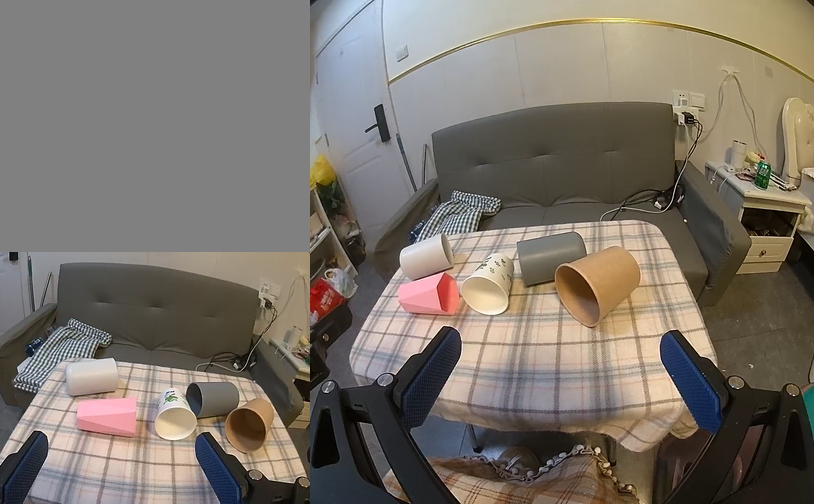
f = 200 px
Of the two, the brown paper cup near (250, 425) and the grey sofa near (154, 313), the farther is the grey sofa.
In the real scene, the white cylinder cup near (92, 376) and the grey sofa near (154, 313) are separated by 0.749 meters, point to point.
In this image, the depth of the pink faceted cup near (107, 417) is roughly 0.301 meters.
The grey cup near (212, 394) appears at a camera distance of 0.374 meters.
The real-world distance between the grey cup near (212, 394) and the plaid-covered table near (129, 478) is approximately 0.216 meters.
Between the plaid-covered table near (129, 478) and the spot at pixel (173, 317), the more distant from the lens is the spot at pixel (173, 317).
